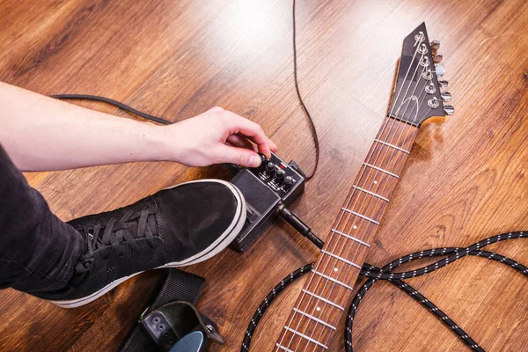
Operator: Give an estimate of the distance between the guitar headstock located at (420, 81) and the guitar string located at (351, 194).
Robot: About 176 mm.
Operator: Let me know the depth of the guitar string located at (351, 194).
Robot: About 889 mm.
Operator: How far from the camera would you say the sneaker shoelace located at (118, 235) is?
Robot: About 883 mm.
